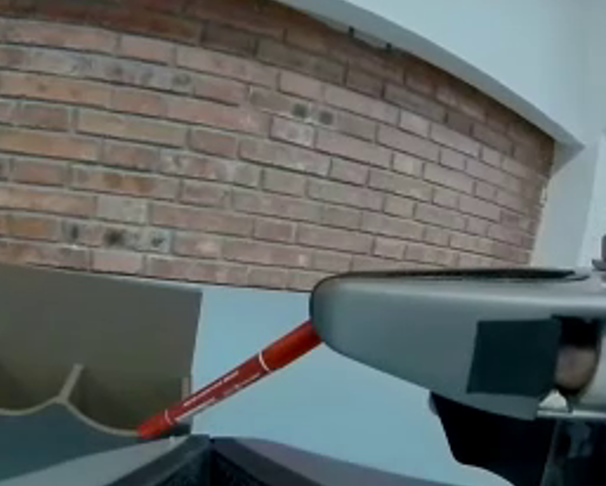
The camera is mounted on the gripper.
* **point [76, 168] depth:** 0.596 metres
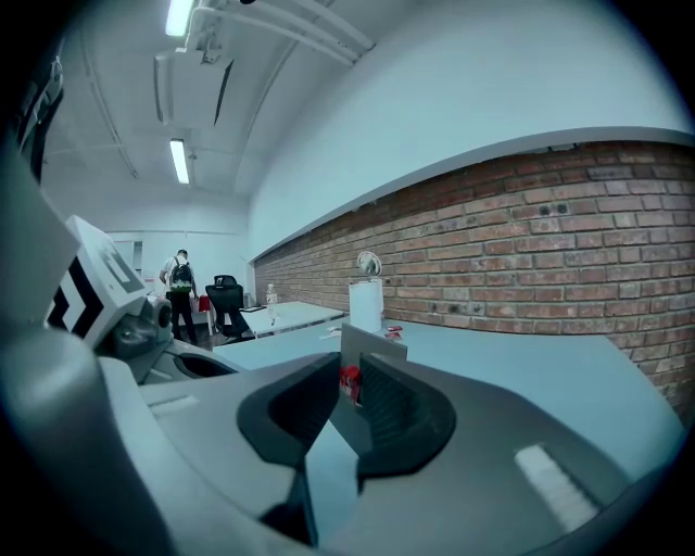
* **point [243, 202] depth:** 3.380 metres
